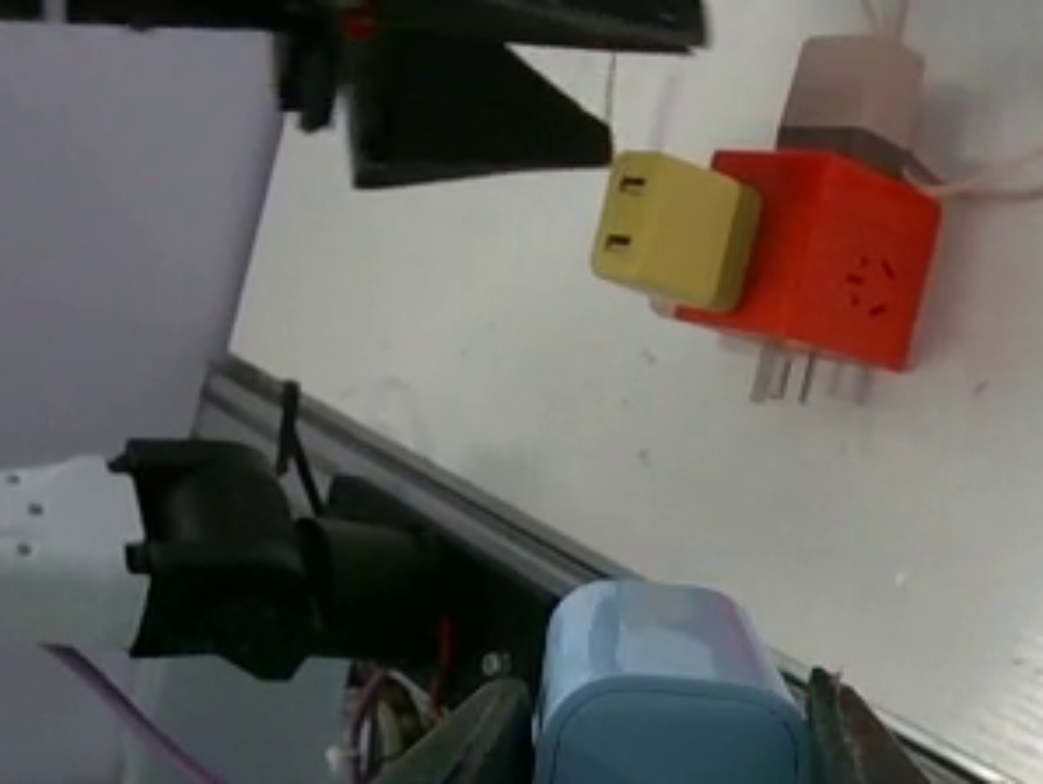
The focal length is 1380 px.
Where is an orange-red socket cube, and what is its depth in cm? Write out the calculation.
Pixel: (845, 232)
Opposite edges: (792, 344), (834, 156)
Size in the image = √((834 - 792)² + (344 - 156)²) = 193 px
True size ≈ 5.9 cm
Depth = focal length · true size / size in the image = 1380 · 5.9 / 193 = 42.2 cm
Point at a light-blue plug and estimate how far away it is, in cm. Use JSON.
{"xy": [673, 736], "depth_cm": 13.4}
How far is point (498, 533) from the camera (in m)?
0.623
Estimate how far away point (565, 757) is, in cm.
13.3
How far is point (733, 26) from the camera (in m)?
0.545
